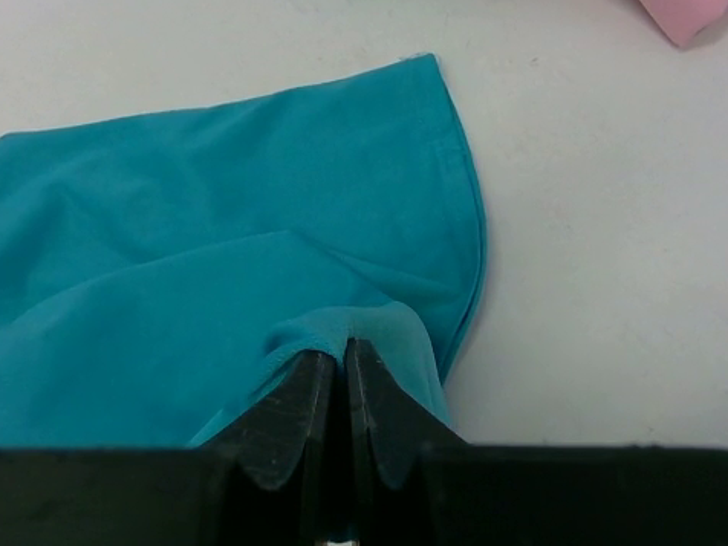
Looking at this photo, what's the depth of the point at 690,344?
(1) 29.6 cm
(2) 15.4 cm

1

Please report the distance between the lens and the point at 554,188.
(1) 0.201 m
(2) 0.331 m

2

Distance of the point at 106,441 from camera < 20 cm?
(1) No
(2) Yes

1

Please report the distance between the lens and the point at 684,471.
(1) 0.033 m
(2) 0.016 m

1

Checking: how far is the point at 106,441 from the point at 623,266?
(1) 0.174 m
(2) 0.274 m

2

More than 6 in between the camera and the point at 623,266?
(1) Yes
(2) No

1

